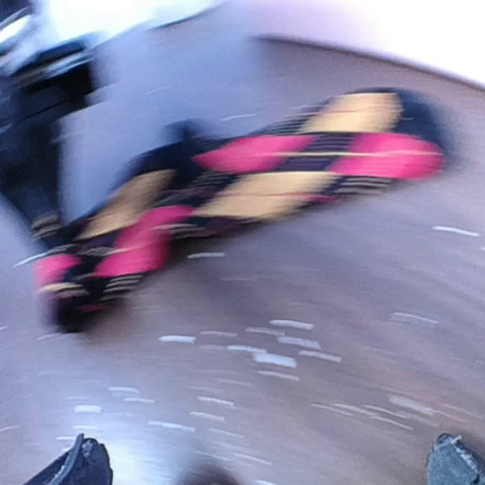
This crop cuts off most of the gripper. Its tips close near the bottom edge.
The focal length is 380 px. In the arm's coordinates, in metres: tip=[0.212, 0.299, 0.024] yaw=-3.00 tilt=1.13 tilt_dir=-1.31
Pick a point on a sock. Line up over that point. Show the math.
Sock: pixel (234, 188)
Spot straight below the gripper: (282, 473)
Gap right in the image: about -0.016 m
Gap up in the image: about 0.123 m
Image right, in the arm's axes = (cos(yaw), sin(yaw)) = (cos(-3.00), sin(-3.00)) = (-0.990, -0.141)
Image up, in the arm's axes = (-sin(yaw), cos(yaw)) = (0.141, -0.990)
Move = gap right * image right + gap up * image up = -0.016 * (-0.990, -0.141) + 0.123 * (0.141, -0.990) = (0.033, -0.120) m
Target = tip + move = (0.212, 0.299) + (0.033, -0.120) = (0.245, 0.179) m
Length of the move = sqrt(0.033^2 + (-0.120)^2) = 0.124 m
Lined up already (within 0.02 m)? 0.124 >= 0.02, so no
